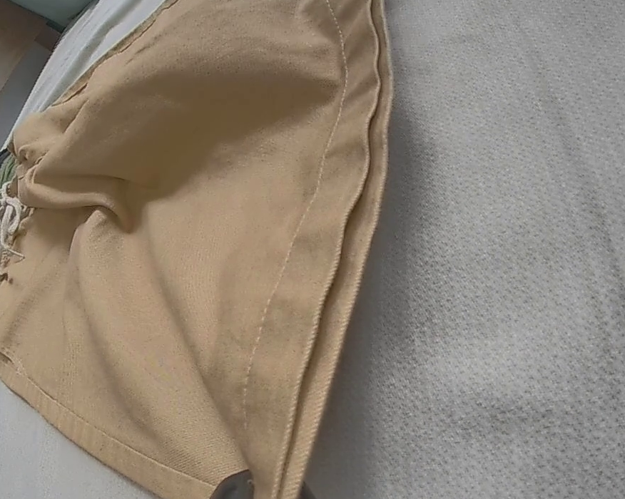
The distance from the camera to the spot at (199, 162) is 15.8 centimeters.
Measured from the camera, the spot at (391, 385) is 8.9 centimeters away.
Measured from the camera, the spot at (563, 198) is 8.3 centimeters away.
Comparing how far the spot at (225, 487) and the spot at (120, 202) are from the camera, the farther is the spot at (120, 202).
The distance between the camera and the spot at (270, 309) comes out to 9.7 centimeters.
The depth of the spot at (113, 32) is 46.5 centimeters.
